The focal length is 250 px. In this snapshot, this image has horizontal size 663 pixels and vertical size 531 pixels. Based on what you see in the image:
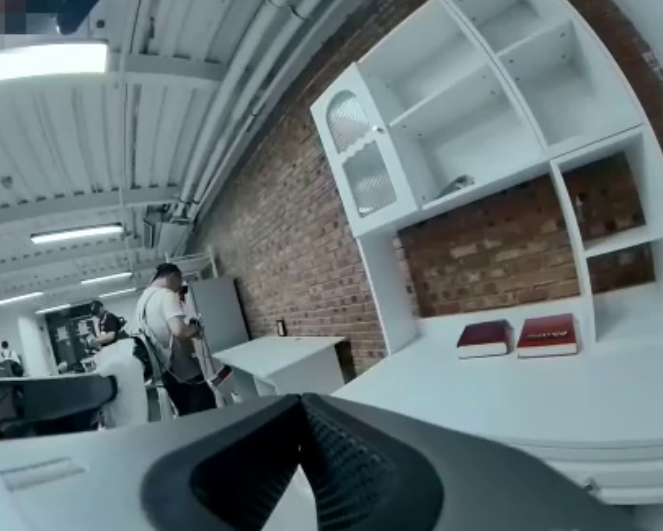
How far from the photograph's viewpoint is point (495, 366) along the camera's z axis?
622 mm

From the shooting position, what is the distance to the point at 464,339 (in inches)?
31.05

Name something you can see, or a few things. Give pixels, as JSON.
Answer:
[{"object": "desk", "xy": [575, 384]}]

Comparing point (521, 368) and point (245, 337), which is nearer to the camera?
point (521, 368)

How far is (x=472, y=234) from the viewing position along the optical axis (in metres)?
0.953

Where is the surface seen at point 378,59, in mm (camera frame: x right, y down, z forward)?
(200, -799, 803)

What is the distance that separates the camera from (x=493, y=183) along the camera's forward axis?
658 millimetres

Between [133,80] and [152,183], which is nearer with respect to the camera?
[133,80]

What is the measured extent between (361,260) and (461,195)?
75.5 cm

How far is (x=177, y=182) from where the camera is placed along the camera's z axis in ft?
9.025

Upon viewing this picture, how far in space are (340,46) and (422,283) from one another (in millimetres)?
1415

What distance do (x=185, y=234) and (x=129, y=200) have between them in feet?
4.291

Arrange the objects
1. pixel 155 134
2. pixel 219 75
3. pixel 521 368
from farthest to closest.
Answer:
pixel 155 134 → pixel 219 75 → pixel 521 368

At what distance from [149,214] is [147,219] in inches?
3.44

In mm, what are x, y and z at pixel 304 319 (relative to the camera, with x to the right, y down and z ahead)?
(-206, 421, 1871)

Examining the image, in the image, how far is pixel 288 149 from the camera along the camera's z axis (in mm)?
1675

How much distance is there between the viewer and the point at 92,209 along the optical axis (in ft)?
6.934

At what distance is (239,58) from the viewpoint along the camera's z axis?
3.735 feet
